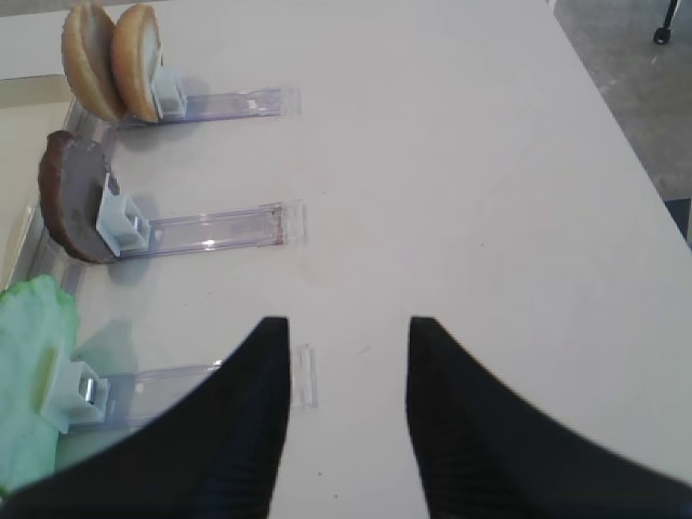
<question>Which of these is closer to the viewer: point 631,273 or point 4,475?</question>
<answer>Point 4,475.</answer>
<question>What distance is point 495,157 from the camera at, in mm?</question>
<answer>439 mm.</answer>
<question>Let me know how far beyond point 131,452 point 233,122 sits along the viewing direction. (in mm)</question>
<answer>414 mm.</answer>
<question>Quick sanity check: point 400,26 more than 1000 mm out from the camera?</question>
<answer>Nope.</answer>
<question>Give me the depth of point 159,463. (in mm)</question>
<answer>63 mm.</answer>
